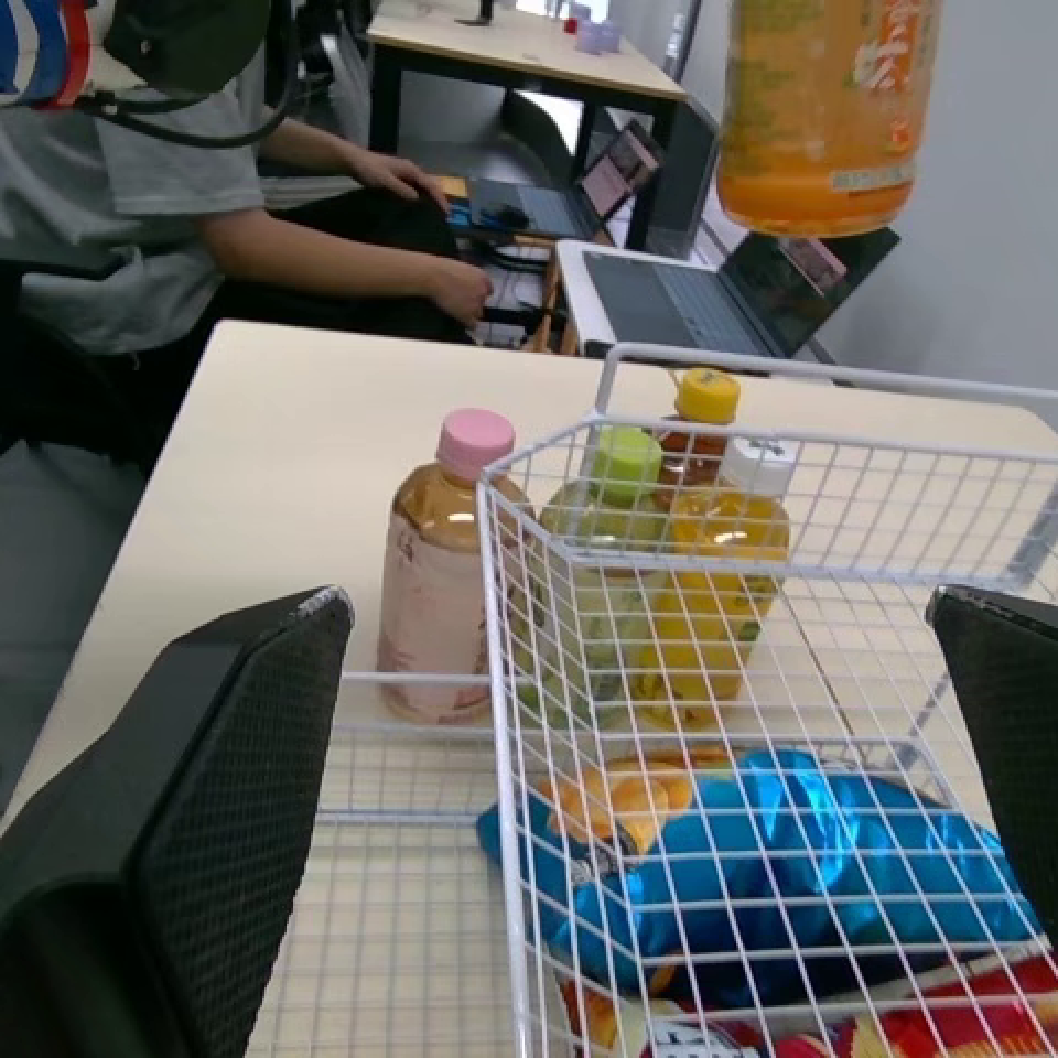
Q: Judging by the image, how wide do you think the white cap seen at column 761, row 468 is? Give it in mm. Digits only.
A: 30
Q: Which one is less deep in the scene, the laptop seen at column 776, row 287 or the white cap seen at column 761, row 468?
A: white cap
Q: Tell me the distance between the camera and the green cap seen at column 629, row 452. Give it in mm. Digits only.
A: 340
